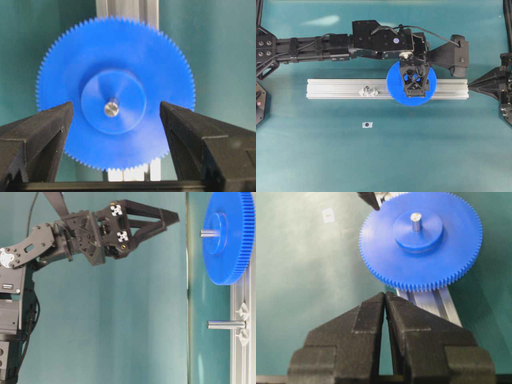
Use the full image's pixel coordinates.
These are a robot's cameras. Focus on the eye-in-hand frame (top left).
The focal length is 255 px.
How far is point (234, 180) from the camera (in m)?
0.077
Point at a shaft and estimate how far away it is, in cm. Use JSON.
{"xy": [112, 108], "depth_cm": 21.6}
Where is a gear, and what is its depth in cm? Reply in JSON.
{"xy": [119, 51], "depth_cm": 22.8}
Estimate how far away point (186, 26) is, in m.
0.269
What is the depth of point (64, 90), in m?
0.240
